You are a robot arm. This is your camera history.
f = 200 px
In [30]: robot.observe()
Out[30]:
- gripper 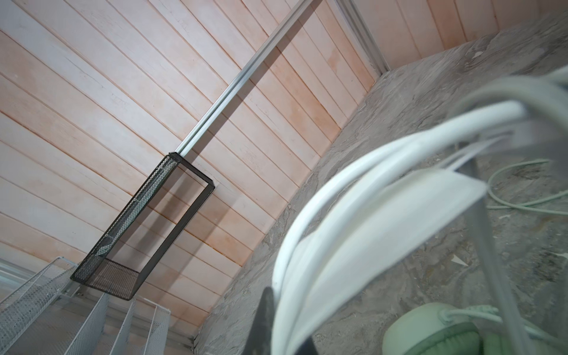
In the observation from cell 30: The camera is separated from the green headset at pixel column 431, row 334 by 19.0 cm.
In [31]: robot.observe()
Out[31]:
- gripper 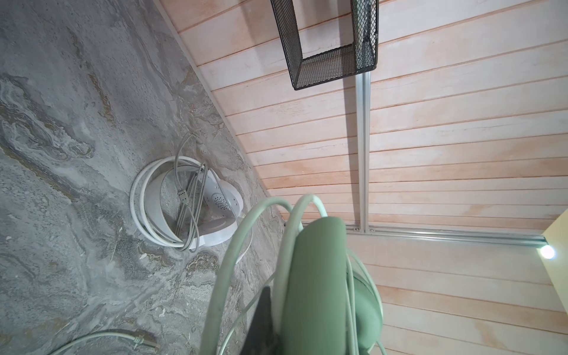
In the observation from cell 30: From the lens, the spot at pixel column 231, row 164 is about 67.2 cm away.
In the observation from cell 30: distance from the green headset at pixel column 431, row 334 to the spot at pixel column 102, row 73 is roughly 80.0 cm
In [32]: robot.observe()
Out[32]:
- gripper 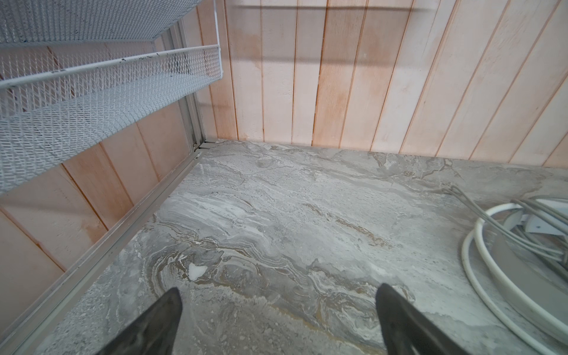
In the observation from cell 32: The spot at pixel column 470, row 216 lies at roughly 28.4 cm from the camera.
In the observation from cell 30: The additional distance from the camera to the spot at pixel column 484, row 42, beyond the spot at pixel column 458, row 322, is 30.4 cm.
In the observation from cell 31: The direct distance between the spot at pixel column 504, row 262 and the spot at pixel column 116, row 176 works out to 116.7 cm.
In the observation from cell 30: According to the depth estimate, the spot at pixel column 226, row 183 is 67.5 cm from the camera.
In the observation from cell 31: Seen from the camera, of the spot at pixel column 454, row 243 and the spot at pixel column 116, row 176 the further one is the spot at pixel column 454, row 243.
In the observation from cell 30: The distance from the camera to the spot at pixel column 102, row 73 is 52.2 cm.
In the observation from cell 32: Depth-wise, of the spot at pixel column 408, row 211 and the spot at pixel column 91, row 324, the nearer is the spot at pixel column 91, row 324.
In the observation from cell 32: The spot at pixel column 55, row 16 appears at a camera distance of 19.7 cm.
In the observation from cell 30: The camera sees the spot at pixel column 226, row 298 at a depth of 64.6 cm.
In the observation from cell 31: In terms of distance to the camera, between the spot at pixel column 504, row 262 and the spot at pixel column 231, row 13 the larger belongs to the spot at pixel column 504, row 262.
